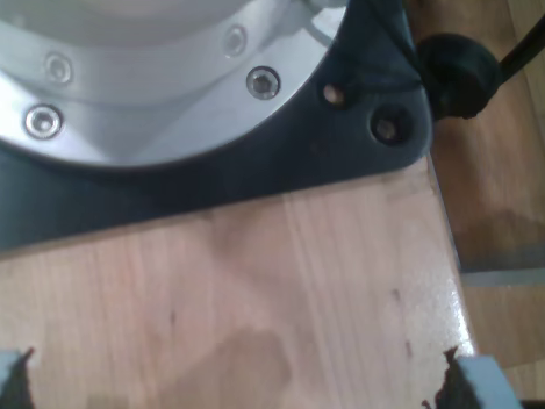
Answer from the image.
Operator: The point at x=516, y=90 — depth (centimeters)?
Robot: Approx. 101.8 centimeters.
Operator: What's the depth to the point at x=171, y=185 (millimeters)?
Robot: Approx. 181 millimeters.
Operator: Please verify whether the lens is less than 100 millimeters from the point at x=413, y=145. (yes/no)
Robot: No.
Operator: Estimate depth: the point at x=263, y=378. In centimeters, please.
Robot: Approx. 18.5 centimeters.
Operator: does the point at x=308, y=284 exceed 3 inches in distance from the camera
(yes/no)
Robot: Yes.
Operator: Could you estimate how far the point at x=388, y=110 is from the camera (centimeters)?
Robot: Approx. 19.4 centimeters.
